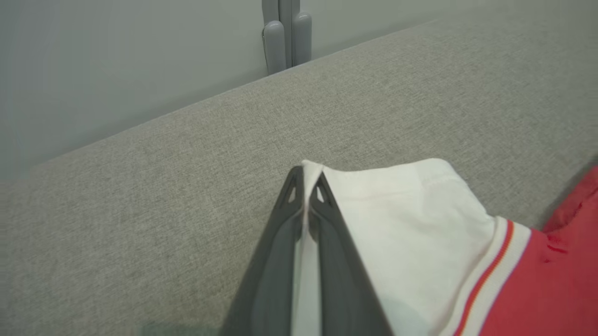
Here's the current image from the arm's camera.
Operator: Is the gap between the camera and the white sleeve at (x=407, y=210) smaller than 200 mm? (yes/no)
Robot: Yes
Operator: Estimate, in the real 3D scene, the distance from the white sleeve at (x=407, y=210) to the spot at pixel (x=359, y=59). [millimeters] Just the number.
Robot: 140
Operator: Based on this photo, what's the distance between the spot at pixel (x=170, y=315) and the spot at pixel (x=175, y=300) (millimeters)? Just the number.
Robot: 7
